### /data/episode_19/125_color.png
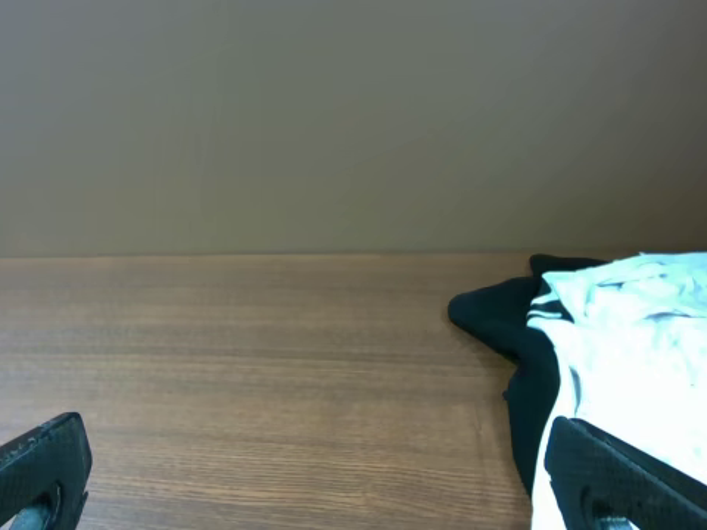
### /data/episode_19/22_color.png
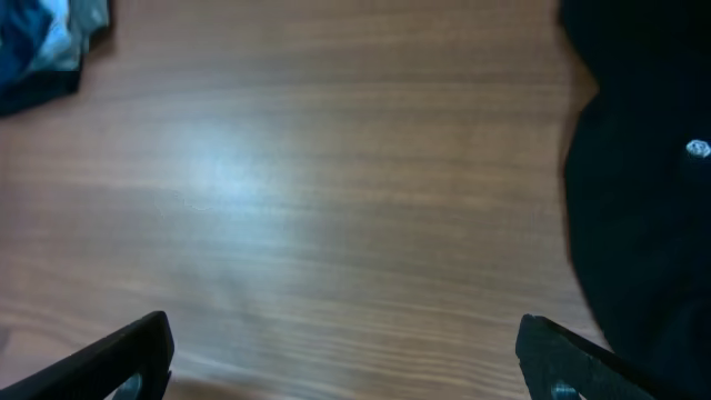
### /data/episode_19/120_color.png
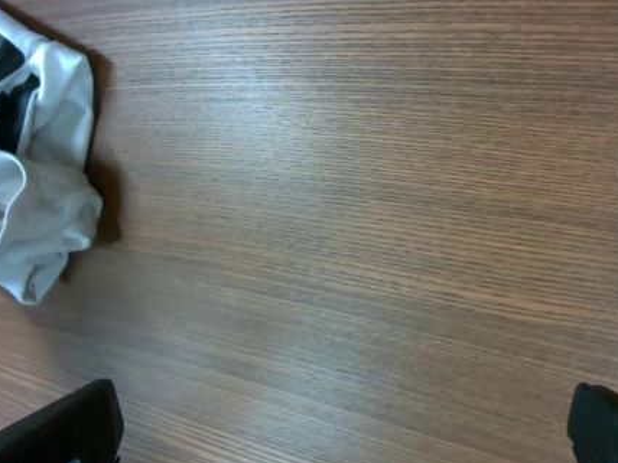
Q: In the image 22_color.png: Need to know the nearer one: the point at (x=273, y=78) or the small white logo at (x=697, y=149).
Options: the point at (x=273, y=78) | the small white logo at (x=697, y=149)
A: the small white logo at (x=697, y=149)
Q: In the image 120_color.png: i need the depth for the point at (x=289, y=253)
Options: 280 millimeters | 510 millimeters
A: 280 millimeters
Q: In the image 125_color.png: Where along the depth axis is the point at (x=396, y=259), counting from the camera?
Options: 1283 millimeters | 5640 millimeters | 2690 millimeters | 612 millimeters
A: 612 millimeters
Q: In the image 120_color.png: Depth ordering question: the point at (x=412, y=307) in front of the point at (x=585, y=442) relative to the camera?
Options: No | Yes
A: No
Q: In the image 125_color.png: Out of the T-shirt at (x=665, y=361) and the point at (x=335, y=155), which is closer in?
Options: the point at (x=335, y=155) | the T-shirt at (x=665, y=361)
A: the T-shirt at (x=665, y=361)
